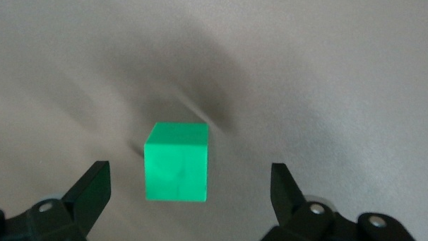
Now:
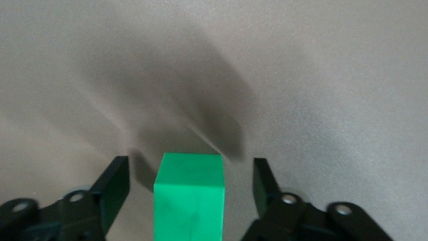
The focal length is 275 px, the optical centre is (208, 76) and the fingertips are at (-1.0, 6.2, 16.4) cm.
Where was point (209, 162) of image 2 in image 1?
[196, 128]
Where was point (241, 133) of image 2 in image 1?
[233, 111]
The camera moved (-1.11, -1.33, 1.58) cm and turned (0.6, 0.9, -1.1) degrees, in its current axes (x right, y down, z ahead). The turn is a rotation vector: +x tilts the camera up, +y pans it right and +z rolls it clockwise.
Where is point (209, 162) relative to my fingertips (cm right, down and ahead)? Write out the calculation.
Same point in image 1: (196, 128)
Lens distortion: small
With the camera's turn undone = (196, 128) rotated by (-0.6, -0.9, 1.1) degrees = (191, 131)
Shift in y = 131 - 162 = -31 px
Pixels from centre = 131 - 76 = 55 px
Depth = (focal length * move down - pixels from centre * move ahead) / shift = (275 * (-1.33) - 55 * 1.58) / (-31) = (-365.75 - 86.9) / (-31) = -452.65 / (-31) = 14.6 cm
Right of the camera = (x - centre x) * depth / focal length = (209 - 208) * 14.6 / 275 = 0.1 cm
Down from the camera = (y - centre y) * depth / focal length = (162 - 76) * 14.6 / 275 = 4.6 cm
From the fingertips = (right, down, depth) - fingertips = (0.1, 4.6, 14.6) - (-1.0, 6.2, 16.4) = (1.1, -1.6, -1.8) cm
Between the fingers? maybe
